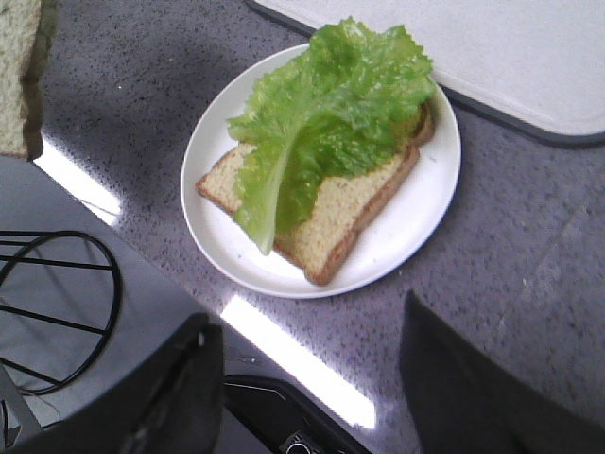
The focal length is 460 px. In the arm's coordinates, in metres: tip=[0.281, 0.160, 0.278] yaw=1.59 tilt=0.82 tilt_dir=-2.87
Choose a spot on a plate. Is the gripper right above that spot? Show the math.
Plate: pixel (408, 219)
Going straight down, the gripper lands at: (387, 389)
Error right in the image: about 0.023 m
Error up in the image: about 0.095 m
Image right, in the arm's axes = (cos(yaw), sin(yaw)) = (cos(1.59), sin(1.59)) = (-0.019, 1.000)
Image up, in the arm's axes = (-sin(yaw), cos(yaw)) = (-1.000, -0.019)
Move = error right * image right + error up * image up = 0.023 * (-0.019, 1.000) + 0.095 * (-1.000, -0.019) = (-0.095, 0.021) m
Target = tip + move = (0.281, 0.160) + (-0.095, 0.021) = (0.186, 0.181) m
Distance to move = sqrt((-0.095)^2 + 0.021^2) = 0.097 m
Lined up (within 0.02 m)? 0.097 >= 0.02, so no
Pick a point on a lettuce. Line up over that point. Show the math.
Lettuce: pixel (322, 117)
Going straight down, the gripper lands at: (387, 389)
Error right in the image: about -0.020 m
Error up in the image: about 0.152 m
Image right, in the arm's axes = (cos(yaw), sin(yaw)) = (cos(1.59), sin(1.59)) = (-0.019, 1.000)
Image up, in the arm's axes = (-sin(yaw), cos(yaw)) = (-1.000, -0.019)
Move = error right * image right + error up * image up = -0.020 * (-0.019, 1.000) + 0.152 * (-1.000, -0.019) = (-0.152, -0.023) m
Target = tip + move = (0.281, 0.160) + (-0.152, -0.023) = (0.129, 0.137) m
Distance to move = sqrt((-0.152)^2 + (-0.023)^2) = 0.154 m
Lined up already (within 0.02 m)? 0.154 >= 0.02, so no
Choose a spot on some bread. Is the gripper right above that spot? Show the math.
Bread: pixel (28, 21)
Going straight down, the gripper lands at: (387, 389)
Error right in the image: about -0.148 m
Error up in the image: about 0.171 m
Image right, in the arm's axes = (cos(yaw), sin(yaw)) = (cos(1.59), sin(1.59)) = (-0.019, 1.000)
Image up, in the arm's axes = (-sin(yaw), cos(yaw)) = (-1.000, -0.019)
Move = error right * image right + error up * image up = -0.148 * (-0.019, 1.000) + 0.171 * (-1.000, -0.019) = (-0.168, -0.151) m
Target = tip + move = (0.281, 0.160) + (-0.168, -0.151) = (0.113, 0.009) m
Distance to move = sqrt((-0.168)^2 + (-0.151)^2) = 0.226 m
Lined up (within 0.02 m)? 0.226 >= 0.02, so no
